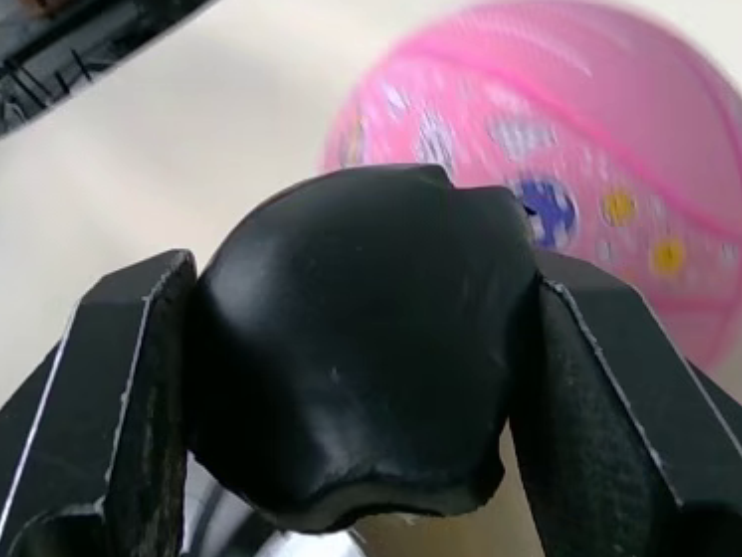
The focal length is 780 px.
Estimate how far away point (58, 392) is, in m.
0.068
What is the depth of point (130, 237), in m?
0.551
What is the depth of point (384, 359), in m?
0.076
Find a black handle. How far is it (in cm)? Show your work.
Pixel: (349, 347)
Opposite edges: (185, 350), (534, 350)
Span in pixels = 534 - 185 = 349 px
Physical span ≈ 3.8 cm
Distance from the camera = focal length × physical span / span in pixels = 780 × 3.8 / 349 = 8.5 cm
